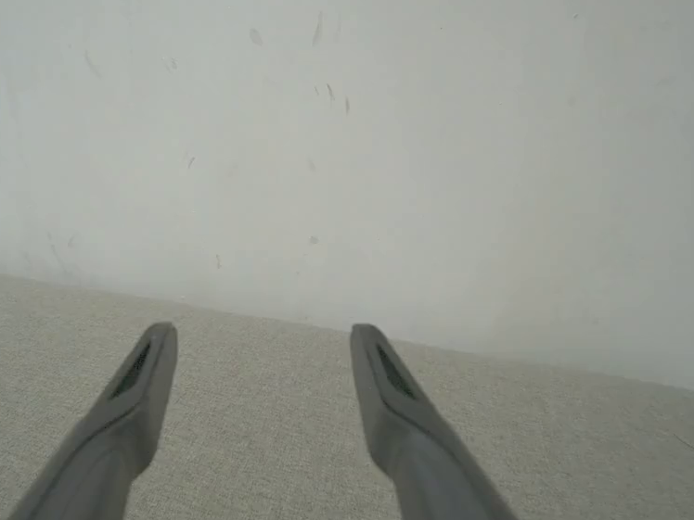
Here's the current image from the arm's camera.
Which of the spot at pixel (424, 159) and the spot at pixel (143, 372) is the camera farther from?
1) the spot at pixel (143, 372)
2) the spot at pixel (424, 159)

2

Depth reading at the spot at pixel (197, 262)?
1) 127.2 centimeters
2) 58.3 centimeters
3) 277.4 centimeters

2

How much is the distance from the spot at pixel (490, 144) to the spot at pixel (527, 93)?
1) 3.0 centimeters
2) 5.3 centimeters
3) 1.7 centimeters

2

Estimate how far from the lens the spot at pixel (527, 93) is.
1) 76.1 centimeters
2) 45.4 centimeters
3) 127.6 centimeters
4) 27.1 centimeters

2

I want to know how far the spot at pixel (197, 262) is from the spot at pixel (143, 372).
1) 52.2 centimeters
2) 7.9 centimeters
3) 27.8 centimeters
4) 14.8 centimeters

1

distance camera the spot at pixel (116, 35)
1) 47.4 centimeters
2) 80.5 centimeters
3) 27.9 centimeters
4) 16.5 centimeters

1

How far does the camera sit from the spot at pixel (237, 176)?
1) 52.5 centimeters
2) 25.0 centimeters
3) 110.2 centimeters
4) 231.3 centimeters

1

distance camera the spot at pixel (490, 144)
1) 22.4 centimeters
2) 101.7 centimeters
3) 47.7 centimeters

3

